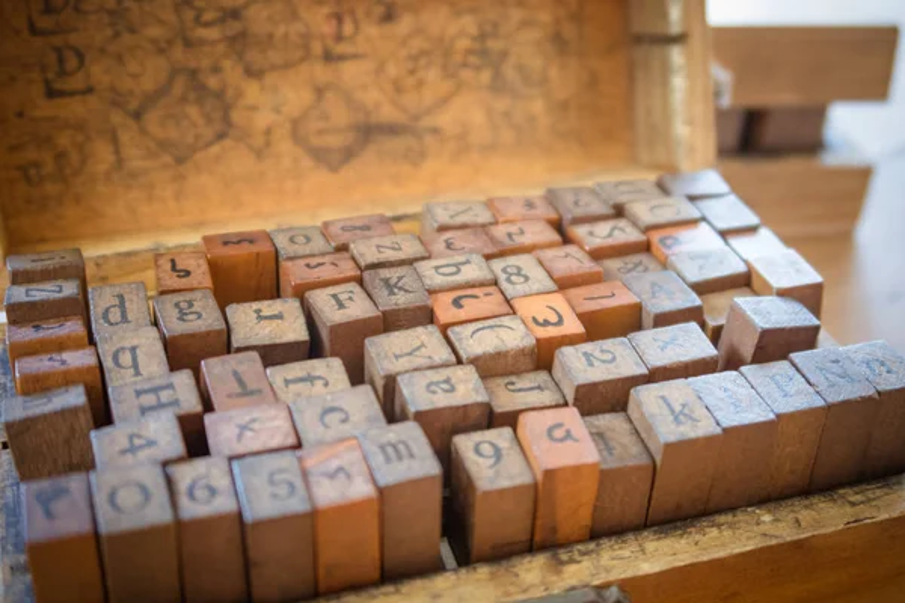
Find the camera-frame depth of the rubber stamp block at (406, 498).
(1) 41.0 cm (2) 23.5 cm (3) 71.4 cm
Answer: 2
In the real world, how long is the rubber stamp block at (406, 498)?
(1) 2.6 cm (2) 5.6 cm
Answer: 1
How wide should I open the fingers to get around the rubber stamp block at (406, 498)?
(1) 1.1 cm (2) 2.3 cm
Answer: 1
